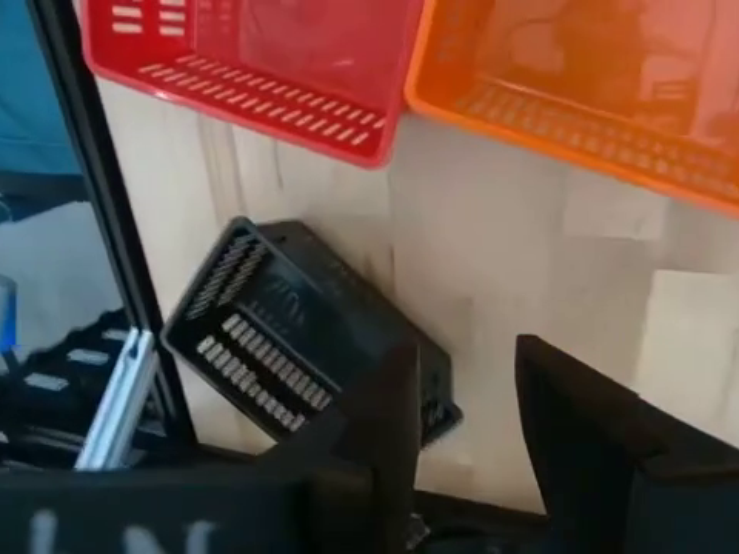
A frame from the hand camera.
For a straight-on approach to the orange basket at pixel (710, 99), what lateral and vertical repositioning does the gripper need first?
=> Right by 4.4 in; up by 2.1 in.
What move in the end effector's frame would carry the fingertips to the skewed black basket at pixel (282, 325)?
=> Left by 4.3 in; down by 3.7 in; forward by 8.2 in.
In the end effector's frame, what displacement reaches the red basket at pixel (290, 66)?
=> Left by 3.3 in; up by 2.7 in; forward by 7.4 in.
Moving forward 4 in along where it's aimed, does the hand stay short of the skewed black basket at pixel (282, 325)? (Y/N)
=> Y.
